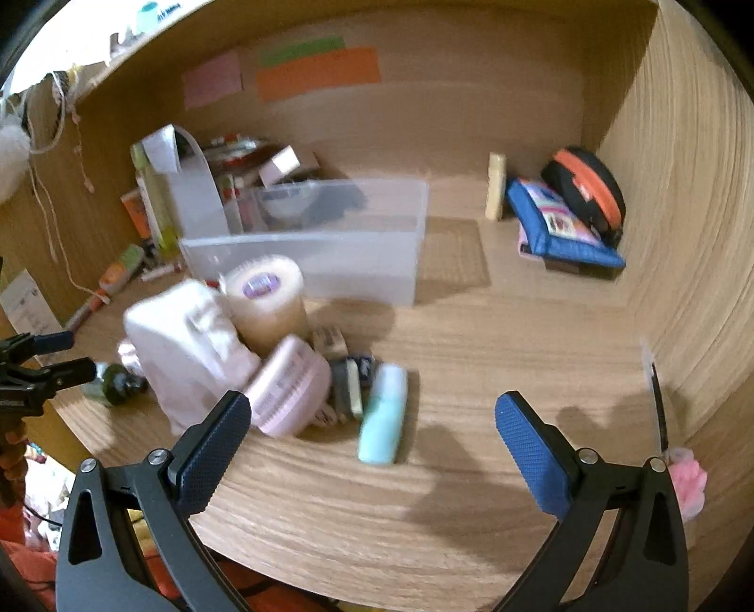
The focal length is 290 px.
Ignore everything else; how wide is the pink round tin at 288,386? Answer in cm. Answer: Probably around 4 cm.
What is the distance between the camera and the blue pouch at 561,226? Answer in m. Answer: 0.25 m from the camera.
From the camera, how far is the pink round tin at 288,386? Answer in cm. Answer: About 15 cm.
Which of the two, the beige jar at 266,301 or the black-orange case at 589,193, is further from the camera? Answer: It's the black-orange case.
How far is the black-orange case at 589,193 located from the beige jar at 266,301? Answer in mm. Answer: It's about 333 mm.
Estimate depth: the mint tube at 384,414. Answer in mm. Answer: Approximately 171 mm.
